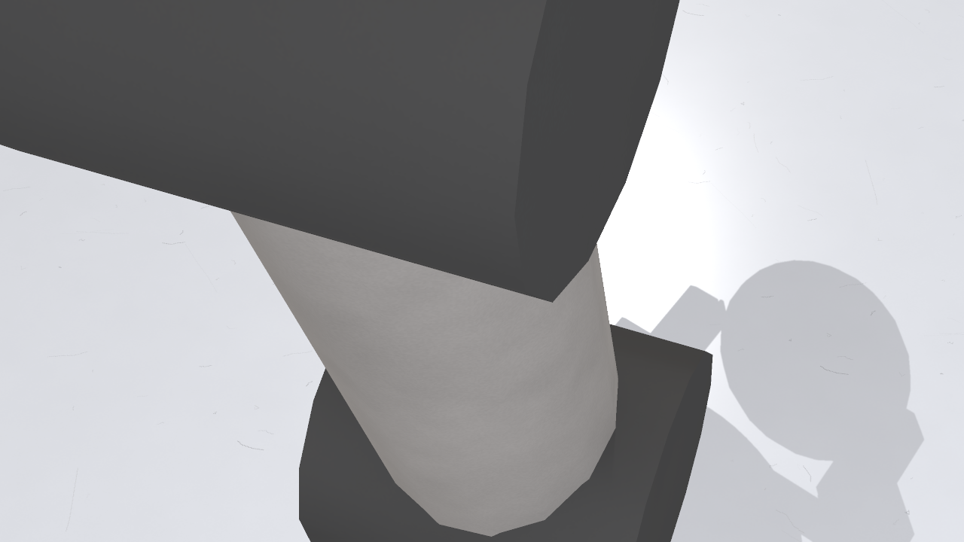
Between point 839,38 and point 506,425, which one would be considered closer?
point 506,425

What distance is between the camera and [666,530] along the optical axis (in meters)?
0.503

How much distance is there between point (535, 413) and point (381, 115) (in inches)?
6.68

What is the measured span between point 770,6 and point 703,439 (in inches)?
12.05

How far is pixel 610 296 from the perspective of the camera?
0.750 meters

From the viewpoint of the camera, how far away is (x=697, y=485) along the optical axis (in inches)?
26.64

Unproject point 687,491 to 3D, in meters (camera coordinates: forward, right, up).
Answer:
(0.675, 0.086, -0.092)

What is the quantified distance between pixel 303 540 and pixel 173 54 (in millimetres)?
456

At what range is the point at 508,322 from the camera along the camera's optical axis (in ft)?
1.078

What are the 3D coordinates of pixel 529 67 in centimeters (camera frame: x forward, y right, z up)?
(20.8, 0.6, 2.6)

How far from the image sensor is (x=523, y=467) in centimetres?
40.3

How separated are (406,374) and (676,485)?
0.584 ft

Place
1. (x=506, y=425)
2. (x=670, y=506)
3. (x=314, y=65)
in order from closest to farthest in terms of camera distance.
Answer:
1. (x=314, y=65)
2. (x=506, y=425)
3. (x=670, y=506)

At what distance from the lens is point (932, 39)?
34.47 inches

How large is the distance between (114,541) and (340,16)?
0.486m

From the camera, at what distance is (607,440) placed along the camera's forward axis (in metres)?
0.442

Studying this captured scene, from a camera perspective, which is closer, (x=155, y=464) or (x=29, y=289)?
(x=155, y=464)

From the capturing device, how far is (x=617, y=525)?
44.0 cm

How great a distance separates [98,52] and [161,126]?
14 mm

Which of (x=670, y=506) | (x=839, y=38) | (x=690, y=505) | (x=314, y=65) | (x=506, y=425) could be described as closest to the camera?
(x=314, y=65)

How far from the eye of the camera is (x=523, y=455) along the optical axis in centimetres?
39.5

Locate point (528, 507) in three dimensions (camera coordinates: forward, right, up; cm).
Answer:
(43.4, 1.2, -6.3)
